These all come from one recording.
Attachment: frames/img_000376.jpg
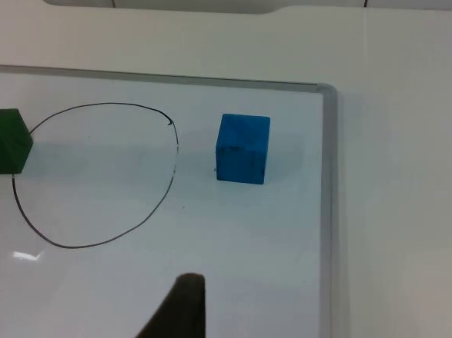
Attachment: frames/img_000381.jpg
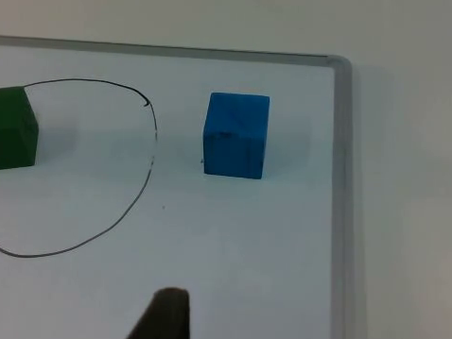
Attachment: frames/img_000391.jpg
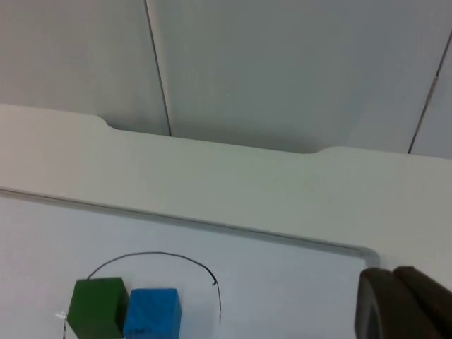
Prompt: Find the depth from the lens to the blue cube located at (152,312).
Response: 44.0 centimetres

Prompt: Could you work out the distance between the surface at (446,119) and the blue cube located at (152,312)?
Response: 48.5 centimetres

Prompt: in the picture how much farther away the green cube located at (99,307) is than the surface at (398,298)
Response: 34.9 centimetres

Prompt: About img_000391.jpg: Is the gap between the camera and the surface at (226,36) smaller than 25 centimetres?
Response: Nope

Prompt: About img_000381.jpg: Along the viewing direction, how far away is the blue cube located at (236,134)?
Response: 44.2 centimetres

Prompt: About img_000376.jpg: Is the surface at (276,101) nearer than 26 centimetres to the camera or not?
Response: Nope

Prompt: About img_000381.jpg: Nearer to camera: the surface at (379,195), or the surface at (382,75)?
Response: The surface at (379,195)

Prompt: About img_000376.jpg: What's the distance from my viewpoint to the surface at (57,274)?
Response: 41.5 centimetres

